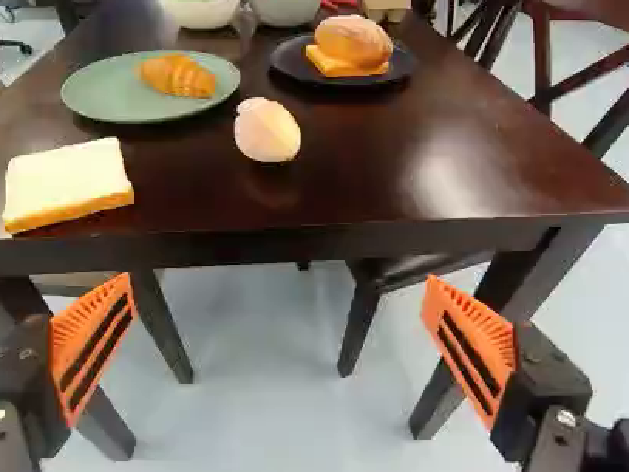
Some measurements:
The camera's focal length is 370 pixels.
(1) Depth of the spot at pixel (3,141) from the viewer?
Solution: Estimated at 39.8 centimetres.
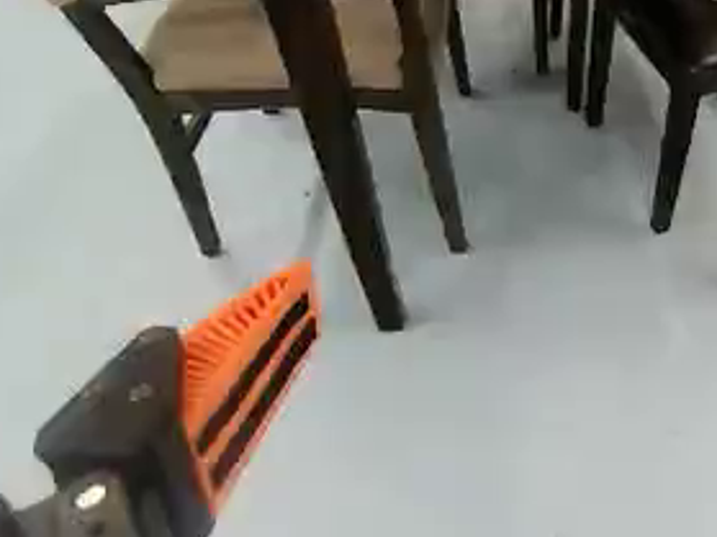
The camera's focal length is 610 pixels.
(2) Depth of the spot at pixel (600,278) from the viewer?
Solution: Estimated at 109.8 centimetres.
